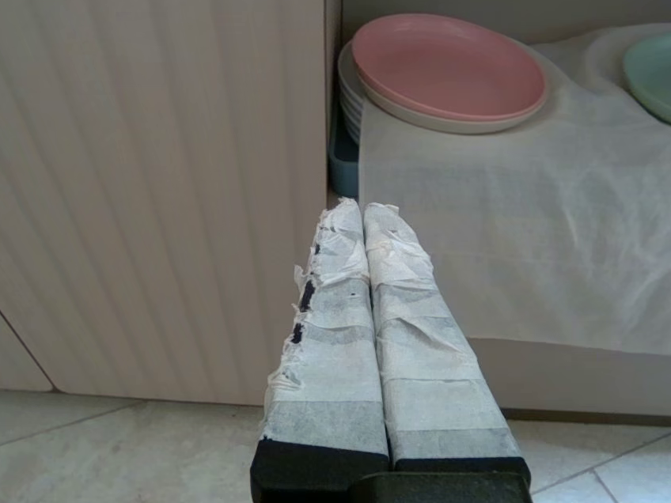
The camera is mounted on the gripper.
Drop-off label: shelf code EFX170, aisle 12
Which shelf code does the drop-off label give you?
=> The shelf code on the label is EFX170.
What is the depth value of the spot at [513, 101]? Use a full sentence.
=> The image puts the spot at [513, 101] at a depth of 19.9 in.
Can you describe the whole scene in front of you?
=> I see a pale cabinet door with vertical grooves on the left and a surface covered with a white cloth on the right, with plates on it. My two fingers, wrapped in worn white tape, point forward above a light tiled floor.
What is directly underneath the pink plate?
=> A white or cream plate
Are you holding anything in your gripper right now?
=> No, my gripper fingers are closed together with nothing visible between them.
